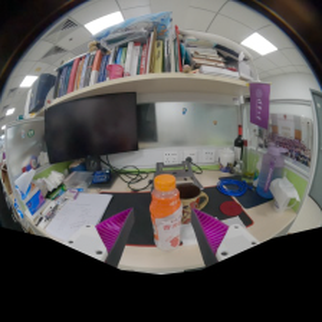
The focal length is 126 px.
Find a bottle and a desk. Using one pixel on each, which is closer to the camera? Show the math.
Bottle: pixel (167, 213), depth ≈ 19.3 cm
Desk: pixel (158, 256), depth ≈ 23.2 cm
Depths: 19.3 < 23.2
Closer to the camera: bottle
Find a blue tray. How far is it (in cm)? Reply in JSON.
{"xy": [254, 199], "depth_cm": 38.7}
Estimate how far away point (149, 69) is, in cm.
43.6
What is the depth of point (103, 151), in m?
0.611
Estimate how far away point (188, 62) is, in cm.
39.7
